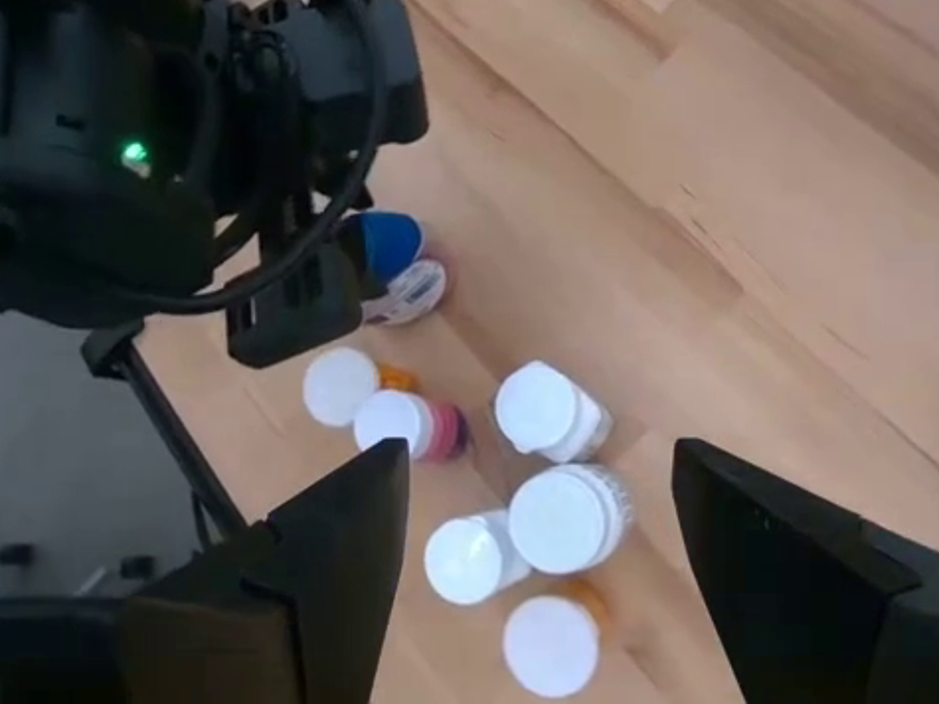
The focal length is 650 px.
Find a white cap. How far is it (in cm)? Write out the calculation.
Position in the image: (552, 643)
Edges: (503, 646), (597, 646)
Apparent size = 597 - 503 = 94 px
True size ≈ 4.5 cm
Distance from the camera = focal length · true size / apparent size = 650 · 4.5 / 94 = 31.1 cm
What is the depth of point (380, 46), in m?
0.237
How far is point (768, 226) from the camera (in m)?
0.365
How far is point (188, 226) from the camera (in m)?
0.169
